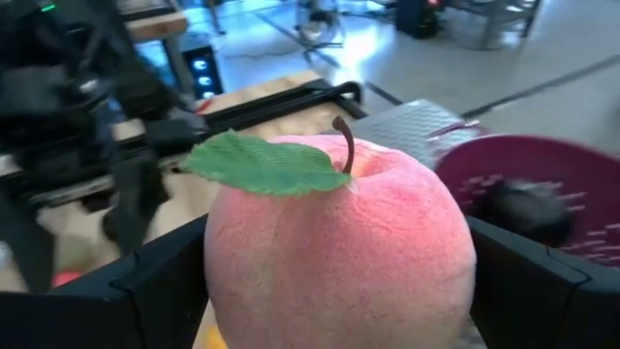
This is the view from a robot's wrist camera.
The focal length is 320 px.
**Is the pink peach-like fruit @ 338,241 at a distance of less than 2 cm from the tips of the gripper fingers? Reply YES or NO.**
NO

